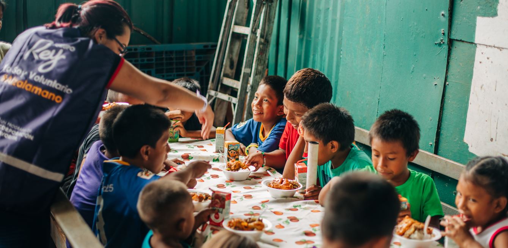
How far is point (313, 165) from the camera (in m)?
2.754
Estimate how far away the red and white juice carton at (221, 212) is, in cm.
228.3
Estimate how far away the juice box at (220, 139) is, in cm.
375.6
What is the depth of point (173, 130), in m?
4.055
